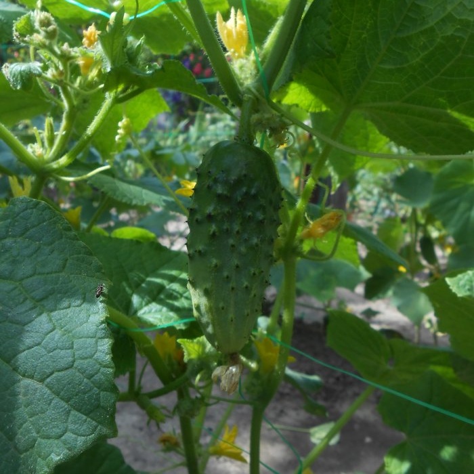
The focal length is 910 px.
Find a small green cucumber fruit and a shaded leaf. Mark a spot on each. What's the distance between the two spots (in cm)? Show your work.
Small green cucumber fruit: at (232, 240), depth ≈ 36.1 cm
Shaded leaf: at (144, 279), depth ≈ 46.4 cm
Gap in the image plane ≈ 5.0 cm
Depth gap = 46.4 − 36.1 = 10.3 cm
Total distance = √(gap in the image plane² + depth gap²) = √(5.0² + 10.3²) = 11.4 cm
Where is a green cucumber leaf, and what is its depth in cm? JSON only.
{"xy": [169, 81], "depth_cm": 39.2}
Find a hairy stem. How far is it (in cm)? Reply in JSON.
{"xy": [336, 428], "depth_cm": 54.3}
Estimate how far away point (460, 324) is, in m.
0.49
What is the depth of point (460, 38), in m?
0.39
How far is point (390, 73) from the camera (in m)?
0.41
